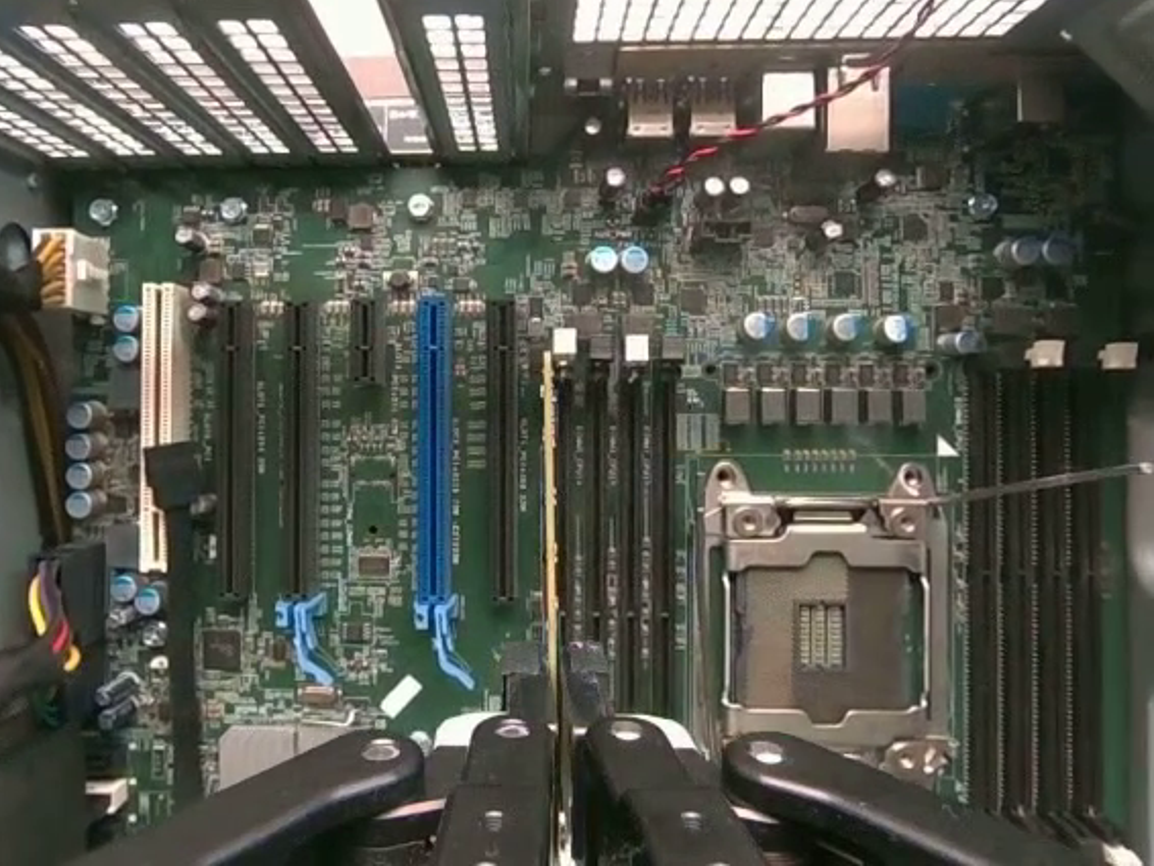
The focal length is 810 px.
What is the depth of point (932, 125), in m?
0.240
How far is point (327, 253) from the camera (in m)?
0.249
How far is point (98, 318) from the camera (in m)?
0.248
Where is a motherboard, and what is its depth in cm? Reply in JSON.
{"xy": [508, 416], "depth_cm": 23.9}
